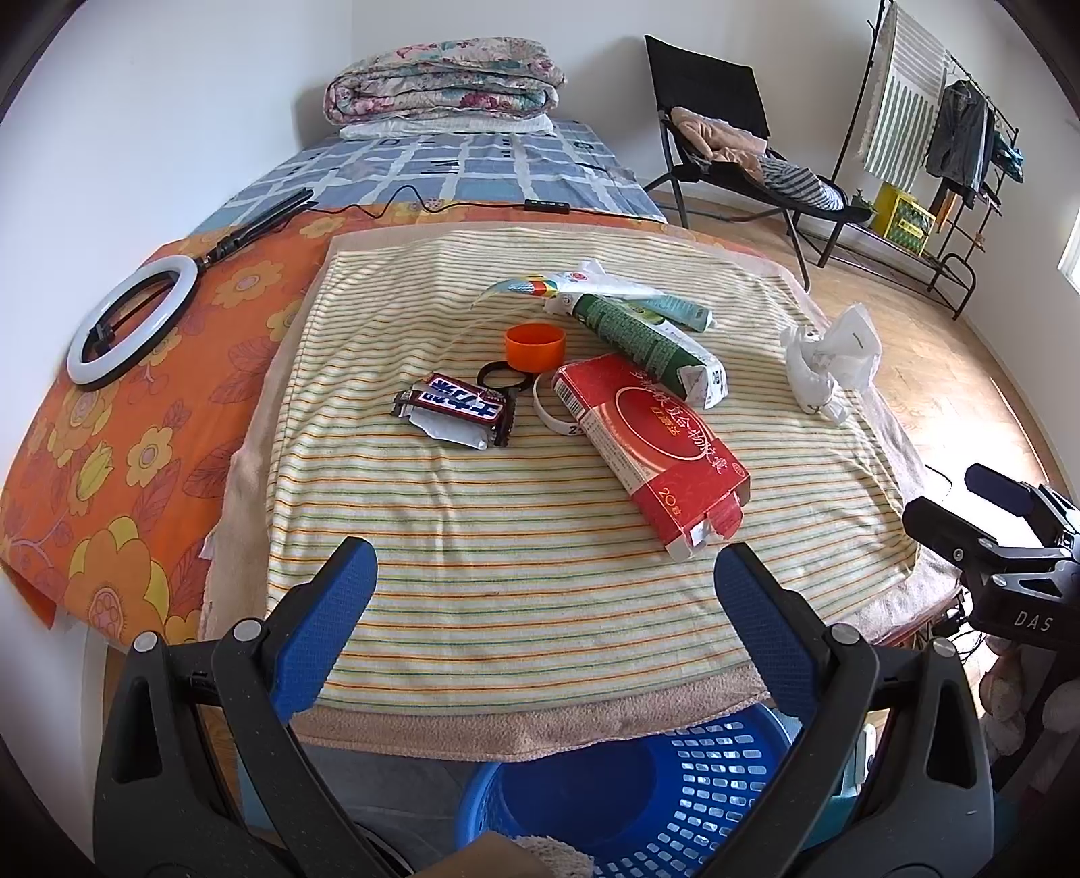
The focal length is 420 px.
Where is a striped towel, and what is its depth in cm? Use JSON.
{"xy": [512, 540], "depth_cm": 23.7}
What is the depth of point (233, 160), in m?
0.649
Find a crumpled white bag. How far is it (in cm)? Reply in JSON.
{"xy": [827, 355], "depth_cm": 33.0}
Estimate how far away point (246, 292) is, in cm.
38.9
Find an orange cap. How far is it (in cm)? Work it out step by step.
Pixel: (532, 346)
Edges: (504, 349), (565, 349)
Size in pixels = 565 − 504 = 61 px
Actual size ≈ 4.5 cm
Depth = focal length × actual size / size in pixels = 420 × 4.5 / 61 = 31.0 cm
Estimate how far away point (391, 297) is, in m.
0.366
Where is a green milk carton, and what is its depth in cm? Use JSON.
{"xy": [647, 344], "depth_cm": 28.0}
